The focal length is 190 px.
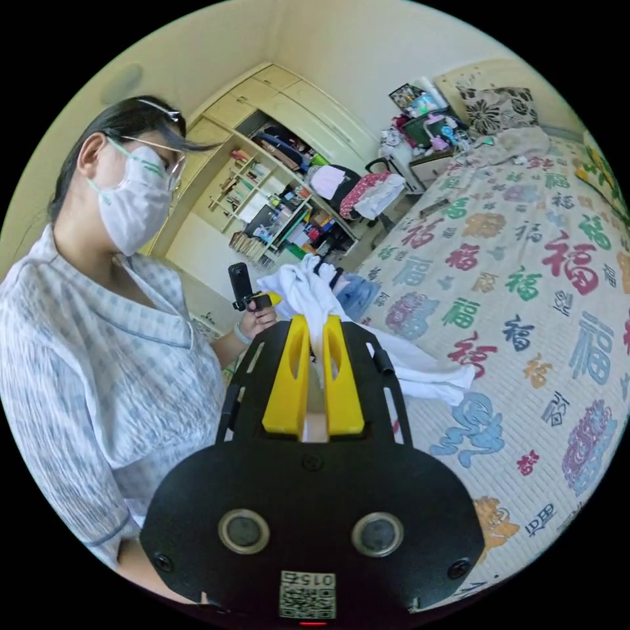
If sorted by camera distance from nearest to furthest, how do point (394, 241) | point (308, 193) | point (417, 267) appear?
point (417, 267) < point (394, 241) < point (308, 193)

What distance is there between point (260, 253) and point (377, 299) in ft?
5.884

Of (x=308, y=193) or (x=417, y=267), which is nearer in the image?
(x=417, y=267)

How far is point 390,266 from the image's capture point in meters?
0.728

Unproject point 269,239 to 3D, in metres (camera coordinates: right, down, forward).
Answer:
(-0.545, -1.027, 2.159)

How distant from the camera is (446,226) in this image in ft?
1.859

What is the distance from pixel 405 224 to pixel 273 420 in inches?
41.07

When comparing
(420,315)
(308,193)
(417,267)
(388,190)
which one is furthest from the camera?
(308,193)

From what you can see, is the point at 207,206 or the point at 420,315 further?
the point at 207,206

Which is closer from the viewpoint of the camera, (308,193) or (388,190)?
(388,190)

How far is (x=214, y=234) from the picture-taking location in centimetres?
232.3

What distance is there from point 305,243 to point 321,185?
3.067ft

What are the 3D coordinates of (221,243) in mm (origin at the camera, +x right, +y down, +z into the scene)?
(-1335, -1140, 2384)

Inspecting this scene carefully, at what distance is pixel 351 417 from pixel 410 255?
0.765 meters

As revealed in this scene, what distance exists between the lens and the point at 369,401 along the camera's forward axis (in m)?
0.066

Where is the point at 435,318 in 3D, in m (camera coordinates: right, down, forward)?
(0.332, -0.007, 0.439)

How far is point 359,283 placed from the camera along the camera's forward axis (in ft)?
2.221

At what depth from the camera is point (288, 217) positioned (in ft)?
6.896

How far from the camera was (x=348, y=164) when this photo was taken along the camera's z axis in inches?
70.70

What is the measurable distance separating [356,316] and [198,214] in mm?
2870

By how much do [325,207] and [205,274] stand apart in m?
1.965

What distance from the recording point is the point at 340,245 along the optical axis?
7.337 feet

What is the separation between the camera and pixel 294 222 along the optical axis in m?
2.131
